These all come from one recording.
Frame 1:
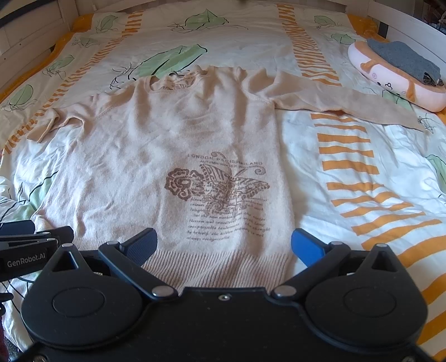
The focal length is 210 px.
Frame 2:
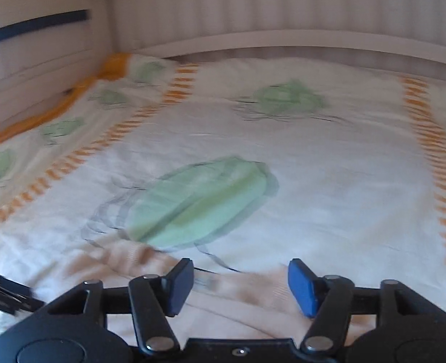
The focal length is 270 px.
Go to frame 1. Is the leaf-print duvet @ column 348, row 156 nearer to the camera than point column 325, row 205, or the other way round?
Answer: Point column 325, row 205.
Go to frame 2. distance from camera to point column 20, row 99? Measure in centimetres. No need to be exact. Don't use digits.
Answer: Eighty-six centimetres.
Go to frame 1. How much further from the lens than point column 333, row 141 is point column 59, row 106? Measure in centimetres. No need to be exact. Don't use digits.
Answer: Nineteen centimetres.
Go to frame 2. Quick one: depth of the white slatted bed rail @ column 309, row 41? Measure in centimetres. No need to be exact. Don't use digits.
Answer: Ninety centimetres.
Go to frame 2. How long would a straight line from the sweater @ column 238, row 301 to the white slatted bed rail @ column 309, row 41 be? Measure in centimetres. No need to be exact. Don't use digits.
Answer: Ninety-nine centimetres.
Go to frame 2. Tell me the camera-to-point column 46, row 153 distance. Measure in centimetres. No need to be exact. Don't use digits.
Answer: Sixty-nine centimetres.
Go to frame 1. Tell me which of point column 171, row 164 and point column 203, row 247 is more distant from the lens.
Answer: Point column 171, row 164.
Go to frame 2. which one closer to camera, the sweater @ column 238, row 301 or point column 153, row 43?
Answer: The sweater @ column 238, row 301.
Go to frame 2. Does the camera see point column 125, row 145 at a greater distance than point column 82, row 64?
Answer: No.
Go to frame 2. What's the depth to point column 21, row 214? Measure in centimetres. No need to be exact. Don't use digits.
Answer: Forty-eight centimetres.
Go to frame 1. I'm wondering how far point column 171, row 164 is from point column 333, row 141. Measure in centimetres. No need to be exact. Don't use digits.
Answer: Twenty-four centimetres.
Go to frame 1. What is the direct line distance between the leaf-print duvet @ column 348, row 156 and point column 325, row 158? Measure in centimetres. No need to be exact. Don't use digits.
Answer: Four centimetres.
